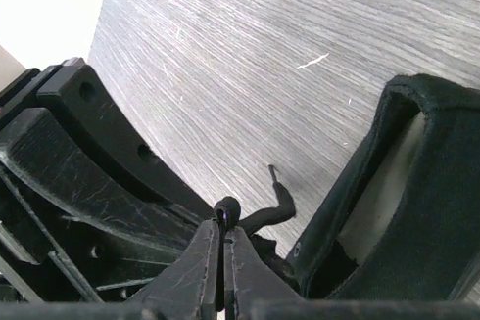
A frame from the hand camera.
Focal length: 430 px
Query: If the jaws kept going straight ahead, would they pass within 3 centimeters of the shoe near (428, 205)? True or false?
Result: False
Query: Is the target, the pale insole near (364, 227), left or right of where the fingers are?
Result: With the gripper as reference, the pale insole near (364, 227) sits to the right.
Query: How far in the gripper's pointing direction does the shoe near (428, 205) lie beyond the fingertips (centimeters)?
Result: In the pointing direction, the distance still to close between the jaws and the shoe near (428, 205) is 0.6 centimeters.
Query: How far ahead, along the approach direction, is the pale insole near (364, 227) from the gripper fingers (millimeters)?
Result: Counting only the direction the gripper points, the pale insole near (364, 227) is ahead of the jaw tips by 14 millimeters.
